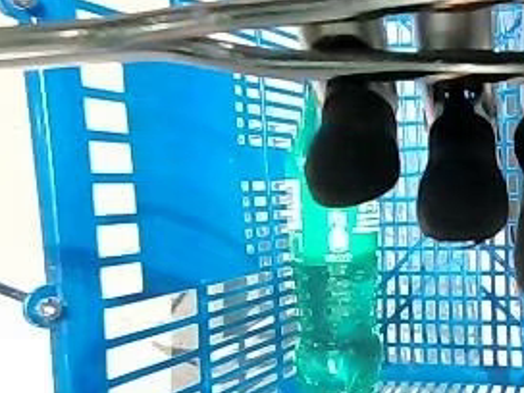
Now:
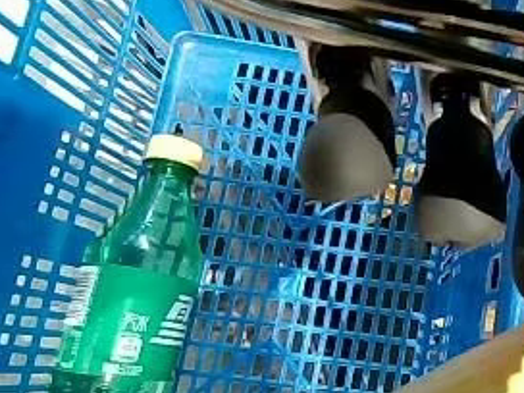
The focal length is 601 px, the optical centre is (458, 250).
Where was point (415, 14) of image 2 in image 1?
moved
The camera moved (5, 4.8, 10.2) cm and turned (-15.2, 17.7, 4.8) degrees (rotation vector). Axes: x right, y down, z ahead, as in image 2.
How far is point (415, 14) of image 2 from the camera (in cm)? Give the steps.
Same point in image 1: it moved, so can't triangulate
Estimated depth ≈ 11.7 cm
